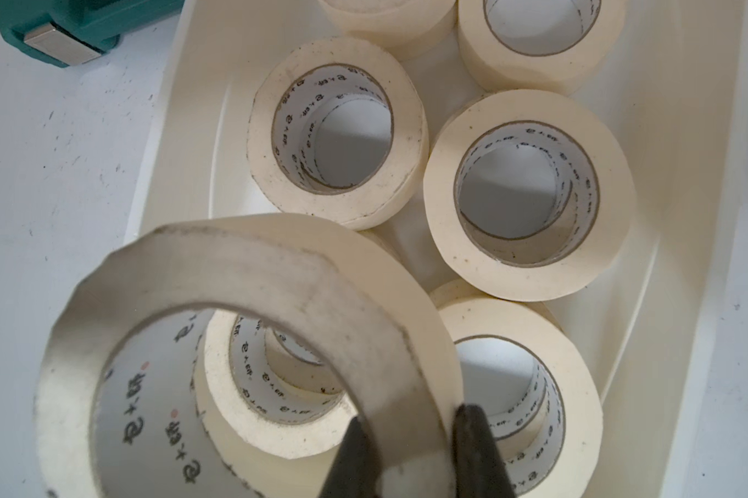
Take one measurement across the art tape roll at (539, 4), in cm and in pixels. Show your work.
Actual size ≈ 11.6 cm
Endpoints: (458, 2), (626, 8)
Size in the image = √((626 - 458)² + (8 - 2)²) = 168 px
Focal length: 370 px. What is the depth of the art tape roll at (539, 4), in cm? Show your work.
Depth = focal length · actual size / size in the image = 370 · 11.6 / 168 = 25.5 cm
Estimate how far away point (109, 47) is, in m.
0.343
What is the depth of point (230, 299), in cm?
7.8
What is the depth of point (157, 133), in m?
0.248
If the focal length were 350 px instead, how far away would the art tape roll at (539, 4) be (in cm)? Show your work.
Depth = focal length · actual size / size in the image = 350 · 11.6 / 168 = 24.2 cm
